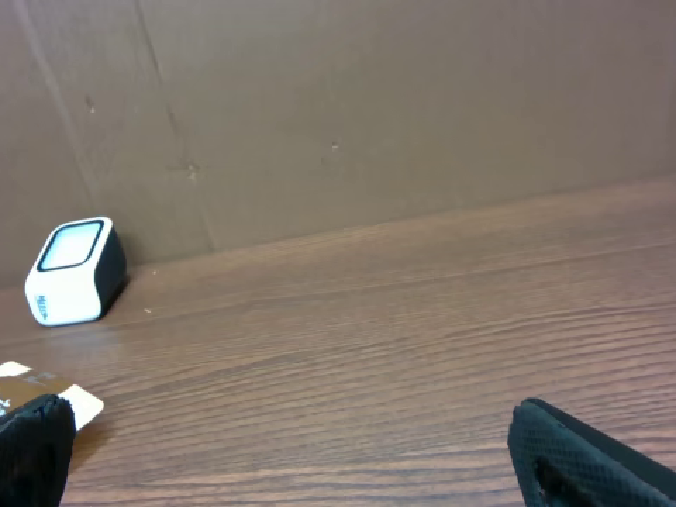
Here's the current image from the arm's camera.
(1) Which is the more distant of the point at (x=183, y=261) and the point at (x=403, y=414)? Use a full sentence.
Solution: Ranking the point at (x=183, y=261) and the point at (x=403, y=414) by depth, the farther comes out as the point at (x=183, y=261).
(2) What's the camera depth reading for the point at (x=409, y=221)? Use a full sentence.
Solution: The camera's distance to the point at (x=409, y=221) comes out to 62.2 cm.
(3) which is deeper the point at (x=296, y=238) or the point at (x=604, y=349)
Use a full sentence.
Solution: Depth comparison of the point at (x=296, y=238) and the point at (x=604, y=349): the farther is the point at (x=296, y=238).
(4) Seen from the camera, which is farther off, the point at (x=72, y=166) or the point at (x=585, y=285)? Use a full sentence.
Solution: Of the point at (x=72, y=166) and the point at (x=585, y=285), the one sitting further away is the point at (x=72, y=166).
